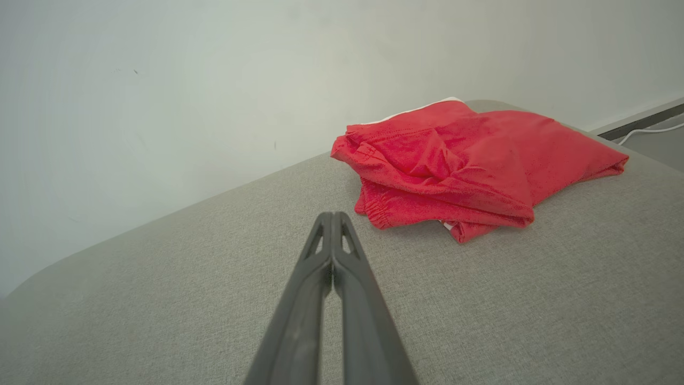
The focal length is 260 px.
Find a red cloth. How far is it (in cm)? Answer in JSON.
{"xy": [457, 166], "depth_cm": 20.5}
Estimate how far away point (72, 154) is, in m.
0.549
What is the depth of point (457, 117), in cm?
26.5
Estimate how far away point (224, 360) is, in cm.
20.8
